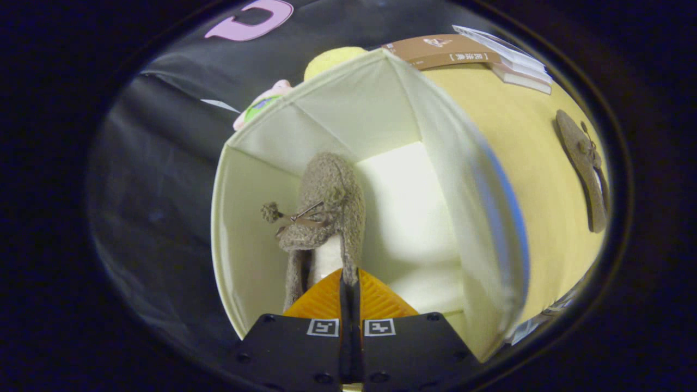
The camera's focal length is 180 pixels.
**Is the spot at pixel (371, 104) nearer the camera than the spot at pixel (397, 222) is?**
yes

**How far from the spot at pixel (412, 118) is the spot at pixel (397, 222)?**
about 14.5 cm

**Distance of the spot at pixel (260, 208) from the lens?**
about 18.6 cm

**Compute the norm of the vector from the spot at pixel (255, 283) to the spot at pixel (260, 208).**
about 9.7 cm

**Given the spot at pixel (412, 118) and the spot at pixel (255, 283), return the one farther from the camera.**
the spot at pixel (412, 118)

**Could you estimate how far the spot at pixel (326, 149) is from the camera?**
about 21.8 cm

